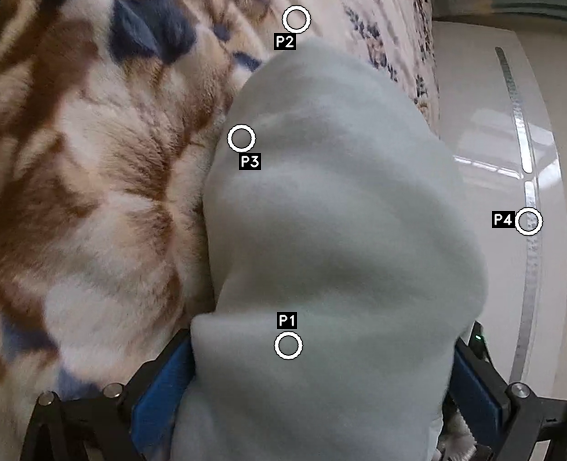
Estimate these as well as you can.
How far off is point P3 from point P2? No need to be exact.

150 mm.

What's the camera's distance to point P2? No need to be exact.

178 mm.

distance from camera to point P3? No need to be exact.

110 mm.

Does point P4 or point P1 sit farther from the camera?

Point P4.

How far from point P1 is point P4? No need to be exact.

936 mm.

